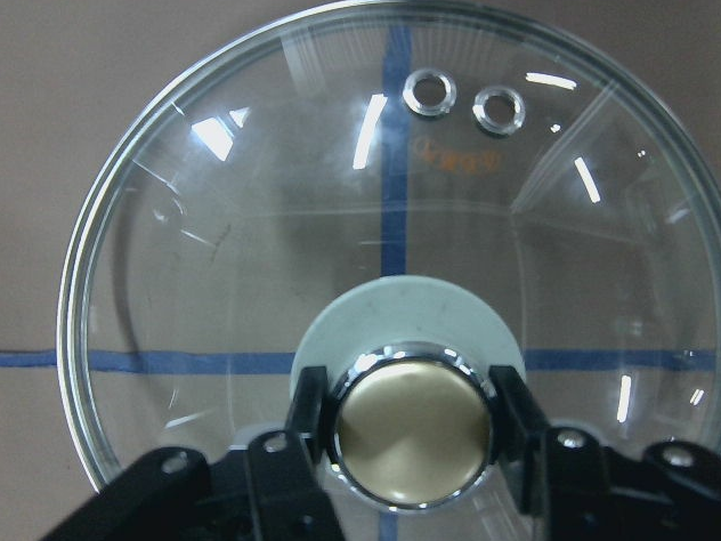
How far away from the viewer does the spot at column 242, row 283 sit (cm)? 21.6
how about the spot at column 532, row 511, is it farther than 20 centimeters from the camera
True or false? False.
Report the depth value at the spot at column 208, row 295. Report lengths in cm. 21.8
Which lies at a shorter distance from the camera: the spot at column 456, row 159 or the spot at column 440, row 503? spot at column 440, row 503
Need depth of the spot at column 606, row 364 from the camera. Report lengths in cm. 22.5
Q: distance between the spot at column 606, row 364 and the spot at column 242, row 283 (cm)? 15.6
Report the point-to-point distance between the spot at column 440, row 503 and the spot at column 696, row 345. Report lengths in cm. 15.6
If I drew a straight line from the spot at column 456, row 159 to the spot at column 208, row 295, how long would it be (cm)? 11.2
